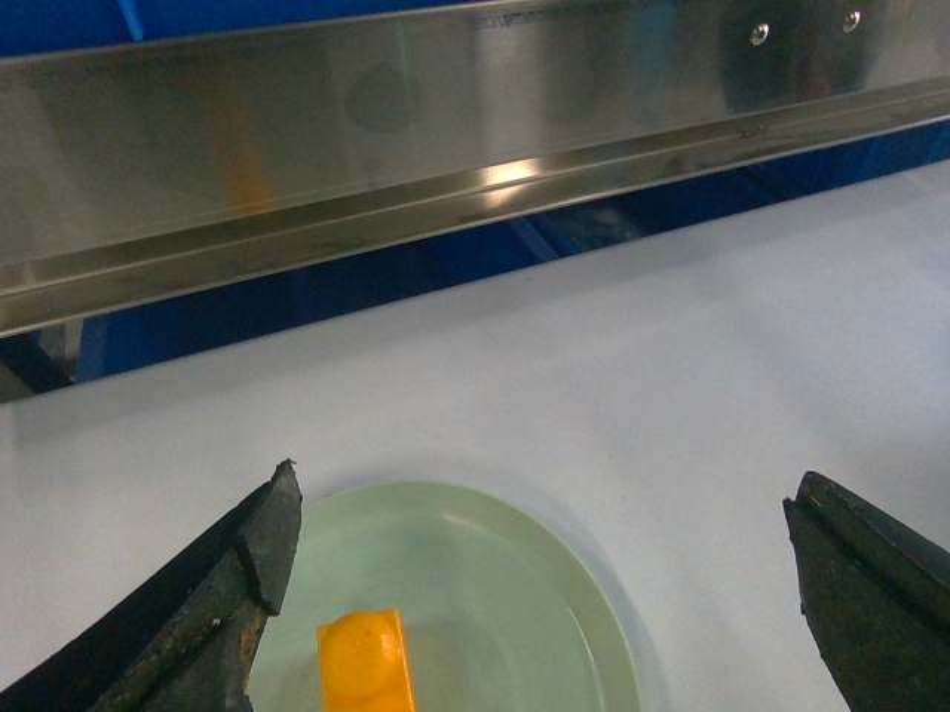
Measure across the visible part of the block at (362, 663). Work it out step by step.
True size ~ 2.8 cm
Edges: (320, 668), (407, 659)
Apparent size = sqrt((407 - 320)**2 + (668 - 659)**2) = 87 px
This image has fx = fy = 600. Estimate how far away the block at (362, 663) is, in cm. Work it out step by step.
Depth = focal length * true size / apparent size = 600 * 2.8 / 87 = 19.3 cm
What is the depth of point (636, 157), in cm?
31.7
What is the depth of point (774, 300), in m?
0.389
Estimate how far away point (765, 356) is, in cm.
36.0
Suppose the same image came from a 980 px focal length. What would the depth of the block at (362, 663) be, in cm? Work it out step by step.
Depth = focal length * true size / apparent size = 980 * 2.8 / 87 = 31.5 cm
